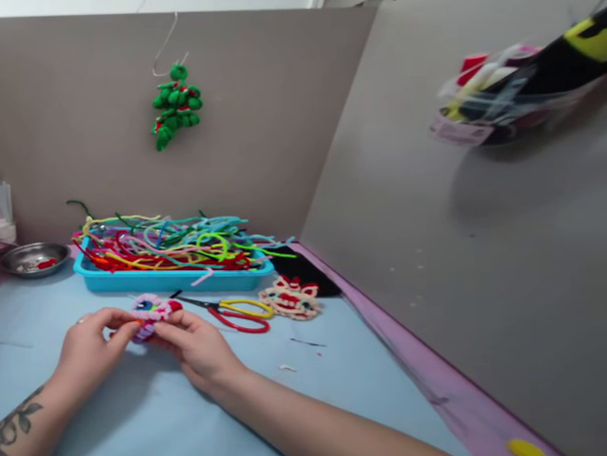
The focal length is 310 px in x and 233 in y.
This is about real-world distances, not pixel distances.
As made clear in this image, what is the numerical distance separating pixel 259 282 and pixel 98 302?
1.030 feet

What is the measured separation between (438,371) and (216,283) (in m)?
0.322

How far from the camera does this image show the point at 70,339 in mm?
278

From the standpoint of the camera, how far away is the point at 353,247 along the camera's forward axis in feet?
2.406

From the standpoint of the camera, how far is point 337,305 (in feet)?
2.143

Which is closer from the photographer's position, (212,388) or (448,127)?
(212,388)

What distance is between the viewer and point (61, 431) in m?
0.237

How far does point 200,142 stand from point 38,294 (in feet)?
1.766

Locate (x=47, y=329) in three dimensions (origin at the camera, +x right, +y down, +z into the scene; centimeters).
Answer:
(-35.0, 21.1, 36.5)

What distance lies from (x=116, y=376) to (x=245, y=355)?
0.182 meters

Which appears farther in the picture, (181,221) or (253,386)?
(181,221)

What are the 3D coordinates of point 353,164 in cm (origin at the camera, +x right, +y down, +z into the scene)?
(8.3, -15.9, 72.3)

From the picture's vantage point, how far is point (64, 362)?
25.9cm

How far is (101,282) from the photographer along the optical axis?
0.494 metres

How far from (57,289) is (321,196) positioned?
24.87 inches

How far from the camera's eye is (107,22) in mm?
445

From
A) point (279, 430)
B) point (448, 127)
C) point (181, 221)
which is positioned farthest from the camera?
point (181, 221)

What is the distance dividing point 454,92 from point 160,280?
49.6 centimetres

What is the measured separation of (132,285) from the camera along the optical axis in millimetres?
526

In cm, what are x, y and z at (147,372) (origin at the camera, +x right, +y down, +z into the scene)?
(-18.1, 25.4, 37.5)

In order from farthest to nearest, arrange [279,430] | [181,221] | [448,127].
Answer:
[181,221], [448,127], [279,430]

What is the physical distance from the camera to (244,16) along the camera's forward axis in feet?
2.010

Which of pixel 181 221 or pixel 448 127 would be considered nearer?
pixel 448 127
